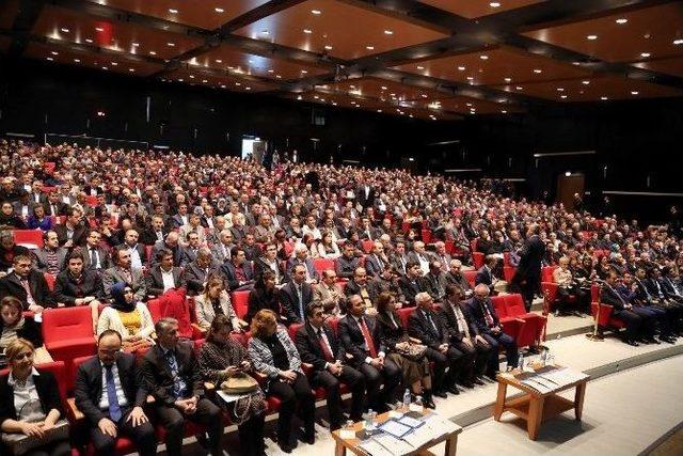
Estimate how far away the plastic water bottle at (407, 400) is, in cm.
411.3
